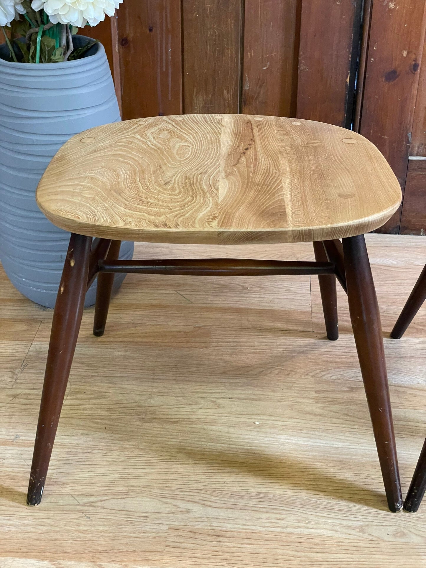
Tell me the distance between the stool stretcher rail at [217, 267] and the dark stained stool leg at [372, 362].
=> 0.8 feet
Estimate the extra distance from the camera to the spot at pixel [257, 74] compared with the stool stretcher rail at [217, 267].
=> 1.3 feet
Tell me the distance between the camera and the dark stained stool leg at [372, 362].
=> 3.4 feet
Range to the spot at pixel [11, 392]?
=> 4.1 feet
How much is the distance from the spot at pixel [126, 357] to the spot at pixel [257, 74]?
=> 1.9 feet
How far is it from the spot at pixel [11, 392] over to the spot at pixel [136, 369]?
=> 0.6 feet
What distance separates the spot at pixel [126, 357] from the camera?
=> 4.3 feet
